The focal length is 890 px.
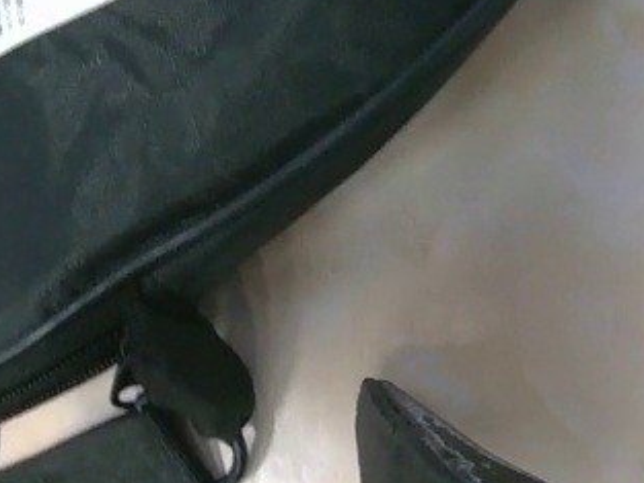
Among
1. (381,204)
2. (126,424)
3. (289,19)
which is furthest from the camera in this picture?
(126,424)

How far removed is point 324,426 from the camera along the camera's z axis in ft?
0.52

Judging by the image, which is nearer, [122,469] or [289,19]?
[289,19]

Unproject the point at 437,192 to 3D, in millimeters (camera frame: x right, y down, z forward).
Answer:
(17, -8, 144)

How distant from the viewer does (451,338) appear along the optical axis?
146 mm

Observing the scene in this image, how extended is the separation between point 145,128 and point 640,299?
0.08m

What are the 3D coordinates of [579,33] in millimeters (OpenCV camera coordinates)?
(36, -29, 133)

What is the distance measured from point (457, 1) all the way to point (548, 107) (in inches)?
1.03

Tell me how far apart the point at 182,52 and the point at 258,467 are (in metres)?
0.08

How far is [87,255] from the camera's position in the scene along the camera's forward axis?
14.7 centimetres

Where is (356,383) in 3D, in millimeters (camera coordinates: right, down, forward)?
(5, 24, 154)

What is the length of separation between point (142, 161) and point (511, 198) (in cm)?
5.7

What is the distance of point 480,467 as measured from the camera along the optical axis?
107 millimetres

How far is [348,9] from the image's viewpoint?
0.403 ft

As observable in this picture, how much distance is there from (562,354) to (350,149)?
1.77 inches

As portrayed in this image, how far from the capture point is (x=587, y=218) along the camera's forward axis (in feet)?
0.45

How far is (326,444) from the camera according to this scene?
6.19 inches

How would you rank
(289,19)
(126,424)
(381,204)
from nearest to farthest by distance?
(289,19) < (381,204) < (126,424)

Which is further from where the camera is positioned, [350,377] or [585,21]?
[350,377]

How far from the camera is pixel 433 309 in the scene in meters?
0.15

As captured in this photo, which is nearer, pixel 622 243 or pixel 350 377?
pixel 622 243

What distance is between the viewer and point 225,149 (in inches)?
5.23

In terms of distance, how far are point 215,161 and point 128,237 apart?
0.02 meters
